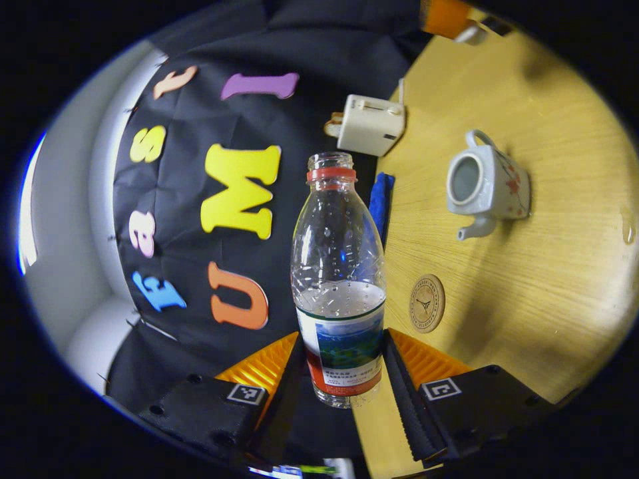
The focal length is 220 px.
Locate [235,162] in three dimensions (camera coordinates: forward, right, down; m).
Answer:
(0.649, -0.296, -0.297)

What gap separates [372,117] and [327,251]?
45.7 cm

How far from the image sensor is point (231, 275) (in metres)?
0.736

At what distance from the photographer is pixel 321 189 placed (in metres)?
0.115

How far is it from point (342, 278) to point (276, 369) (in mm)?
67

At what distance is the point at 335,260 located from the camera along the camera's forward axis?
0.347ft

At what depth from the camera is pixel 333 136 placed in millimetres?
610

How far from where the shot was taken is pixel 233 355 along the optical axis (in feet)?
2.507

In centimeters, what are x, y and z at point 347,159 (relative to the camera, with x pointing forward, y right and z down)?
(11.4, 1.5, -5.2)

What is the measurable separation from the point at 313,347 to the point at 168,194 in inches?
36.38

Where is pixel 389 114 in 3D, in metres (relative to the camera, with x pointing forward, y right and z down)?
(0.402, 0.152, -0.340)

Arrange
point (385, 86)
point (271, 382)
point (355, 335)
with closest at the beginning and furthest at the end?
point (271, 382), point (355, 335), point (385, 86)

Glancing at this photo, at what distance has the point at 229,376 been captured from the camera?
80mm

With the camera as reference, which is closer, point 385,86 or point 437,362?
point 437,362

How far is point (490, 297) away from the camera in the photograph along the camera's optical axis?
5.48 inches

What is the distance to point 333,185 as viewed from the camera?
0.113 meters

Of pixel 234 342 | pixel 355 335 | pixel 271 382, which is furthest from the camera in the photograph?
pixel 234 342

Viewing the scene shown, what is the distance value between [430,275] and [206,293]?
0.816m

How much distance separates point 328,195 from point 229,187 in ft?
2.180

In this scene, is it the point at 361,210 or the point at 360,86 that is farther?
the point at 360,86

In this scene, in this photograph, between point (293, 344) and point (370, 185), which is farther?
point (370, 185)

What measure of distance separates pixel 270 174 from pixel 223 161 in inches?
7.72

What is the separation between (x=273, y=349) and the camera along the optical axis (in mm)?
113
